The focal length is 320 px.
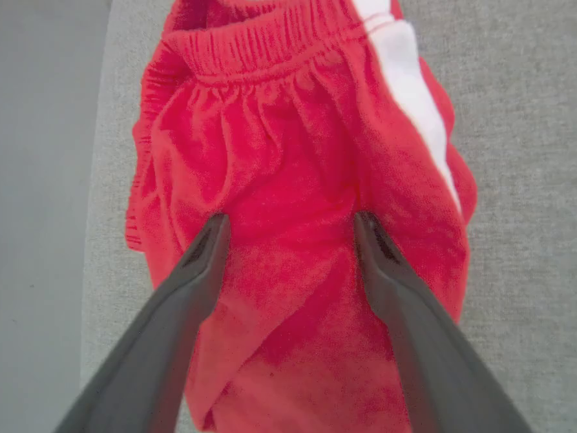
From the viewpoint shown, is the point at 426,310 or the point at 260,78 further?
the point at 260,78

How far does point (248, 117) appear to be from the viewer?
0.340 feet

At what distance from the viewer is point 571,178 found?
0.11 m

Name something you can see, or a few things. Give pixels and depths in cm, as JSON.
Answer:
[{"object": "crumpled red garment", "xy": [282, 141], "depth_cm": 10.6}]

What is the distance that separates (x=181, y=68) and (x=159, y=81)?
0.46 inches

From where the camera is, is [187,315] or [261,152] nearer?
[187,315]

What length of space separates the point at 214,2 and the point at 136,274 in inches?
5.68

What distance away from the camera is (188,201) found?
0.353 ft

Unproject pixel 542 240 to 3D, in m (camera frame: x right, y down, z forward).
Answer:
(0.089, 0.008, 0.111)

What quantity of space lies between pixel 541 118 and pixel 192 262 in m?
0.13

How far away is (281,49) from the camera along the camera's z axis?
0.309ft

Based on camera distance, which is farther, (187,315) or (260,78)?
(260,78)

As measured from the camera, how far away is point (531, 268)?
11.1 cm

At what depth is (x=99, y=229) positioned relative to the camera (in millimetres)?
194

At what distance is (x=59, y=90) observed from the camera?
0.70 meters

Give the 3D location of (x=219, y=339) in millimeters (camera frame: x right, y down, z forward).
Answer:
(-24, 42, 110)

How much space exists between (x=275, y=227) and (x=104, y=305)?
0.456 ft

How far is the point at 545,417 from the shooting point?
0.353 feet
